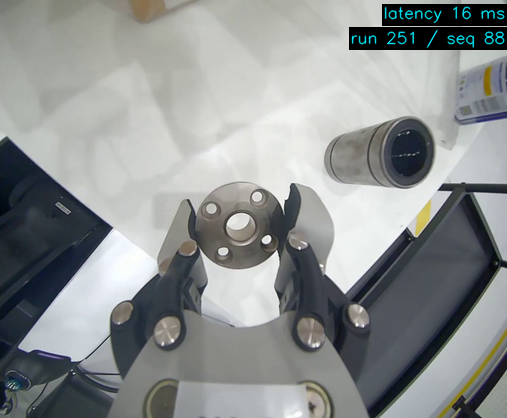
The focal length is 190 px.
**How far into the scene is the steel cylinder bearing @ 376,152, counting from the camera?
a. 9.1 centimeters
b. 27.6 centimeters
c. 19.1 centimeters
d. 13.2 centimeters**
d

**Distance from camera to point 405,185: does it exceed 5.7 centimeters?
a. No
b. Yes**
b

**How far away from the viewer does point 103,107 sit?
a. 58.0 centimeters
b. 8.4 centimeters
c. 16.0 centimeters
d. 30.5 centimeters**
c

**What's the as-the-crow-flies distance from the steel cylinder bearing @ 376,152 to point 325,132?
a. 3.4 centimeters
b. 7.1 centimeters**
b

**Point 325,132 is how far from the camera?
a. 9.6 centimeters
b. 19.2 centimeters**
b

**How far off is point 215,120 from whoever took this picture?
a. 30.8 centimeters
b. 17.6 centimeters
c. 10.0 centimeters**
b

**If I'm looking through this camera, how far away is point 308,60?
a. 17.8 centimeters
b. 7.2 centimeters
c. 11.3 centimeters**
a

